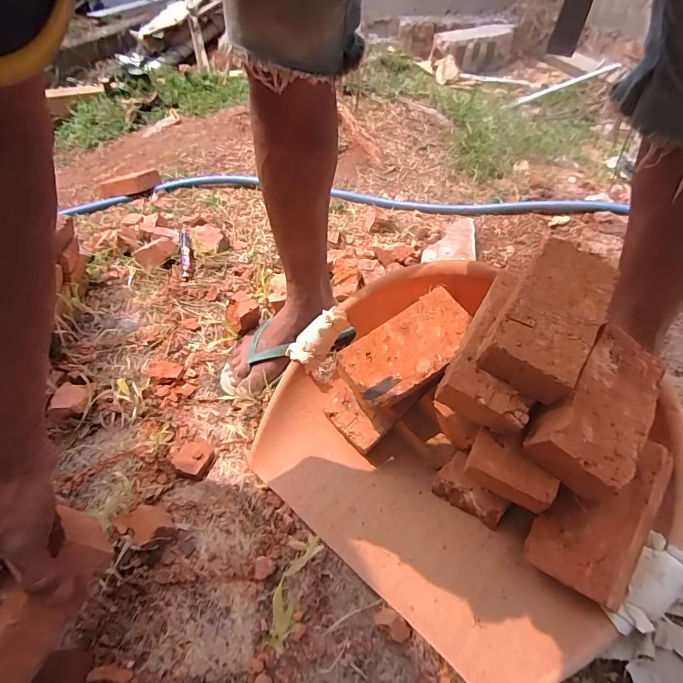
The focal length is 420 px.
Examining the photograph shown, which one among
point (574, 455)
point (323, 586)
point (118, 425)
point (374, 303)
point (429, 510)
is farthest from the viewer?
point (118, 425)

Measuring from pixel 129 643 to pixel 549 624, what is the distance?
0.412 m

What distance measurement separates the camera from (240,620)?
1.396ft

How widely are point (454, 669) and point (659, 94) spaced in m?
0.561

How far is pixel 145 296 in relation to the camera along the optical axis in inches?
31.84

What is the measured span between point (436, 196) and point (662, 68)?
64.5 cm

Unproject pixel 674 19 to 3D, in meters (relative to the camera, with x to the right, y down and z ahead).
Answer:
(0.280, -0.270, 0.350)

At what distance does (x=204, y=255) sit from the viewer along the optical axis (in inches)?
32.30

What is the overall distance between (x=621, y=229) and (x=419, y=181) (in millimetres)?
454

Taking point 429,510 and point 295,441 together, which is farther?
point 295,441

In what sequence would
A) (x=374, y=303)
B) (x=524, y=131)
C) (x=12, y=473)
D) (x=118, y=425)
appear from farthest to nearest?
(x=524, y=131) → (x=118, y=425) → (x=374, y=303) → (x=12, y=473)

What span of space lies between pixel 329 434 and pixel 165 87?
1.725 m

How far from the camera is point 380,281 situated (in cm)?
54.1

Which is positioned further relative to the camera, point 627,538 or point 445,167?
point 445,167

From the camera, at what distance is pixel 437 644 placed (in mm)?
396

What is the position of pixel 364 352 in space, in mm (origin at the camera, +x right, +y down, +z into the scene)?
(26, 13, 463)

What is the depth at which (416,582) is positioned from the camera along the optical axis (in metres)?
0.435

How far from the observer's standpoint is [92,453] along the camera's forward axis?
1.899ft

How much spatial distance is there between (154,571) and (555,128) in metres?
1.463

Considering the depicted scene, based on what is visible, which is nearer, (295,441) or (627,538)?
(627,538)

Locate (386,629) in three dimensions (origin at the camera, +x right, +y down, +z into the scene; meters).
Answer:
(0.044, 0.279, 0.405)

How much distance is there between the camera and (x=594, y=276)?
0.405m

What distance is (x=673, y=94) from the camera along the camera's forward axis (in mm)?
373
